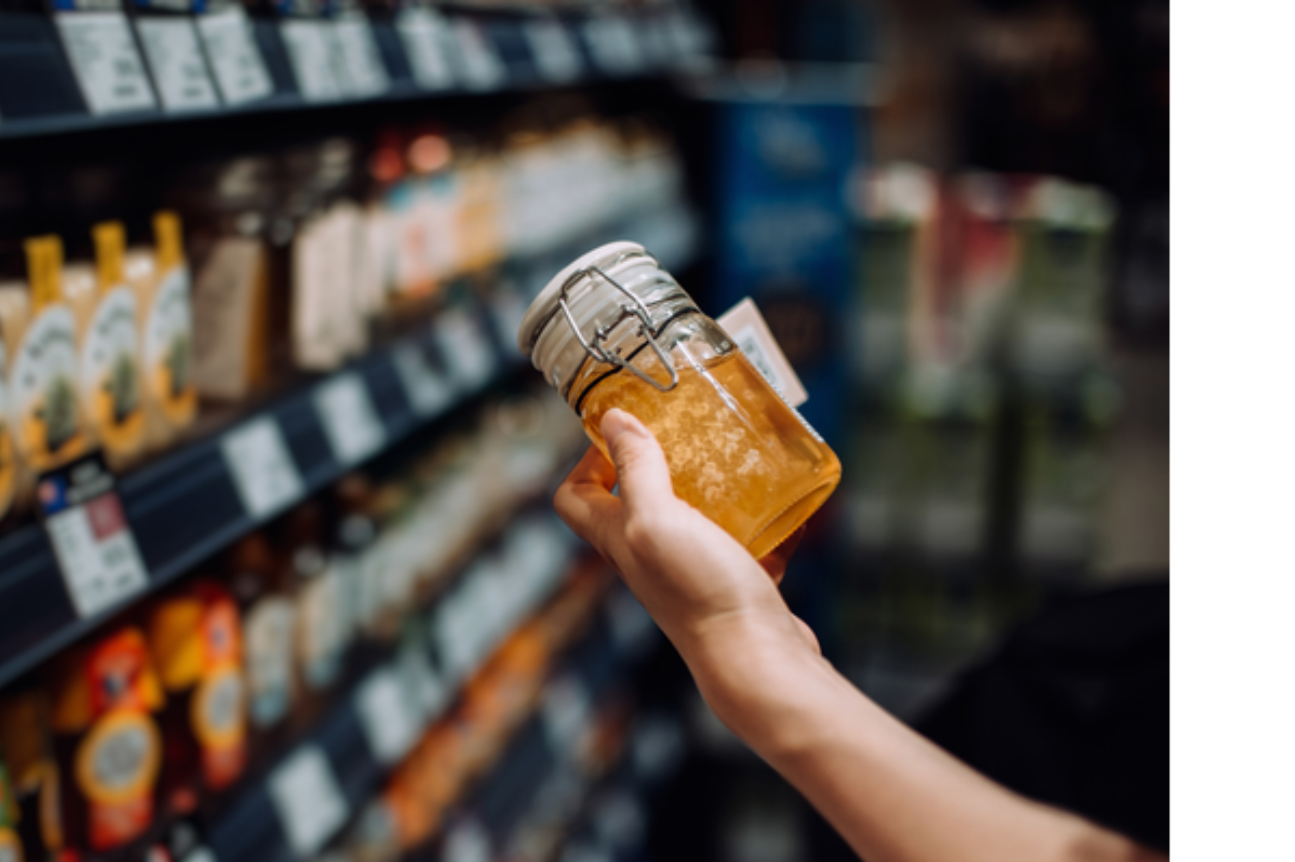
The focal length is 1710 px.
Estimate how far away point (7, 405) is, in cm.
58.8
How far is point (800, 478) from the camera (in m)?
0.544
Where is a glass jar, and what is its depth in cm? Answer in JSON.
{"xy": [677, 394], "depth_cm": 54.2}
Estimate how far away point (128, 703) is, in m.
0.676
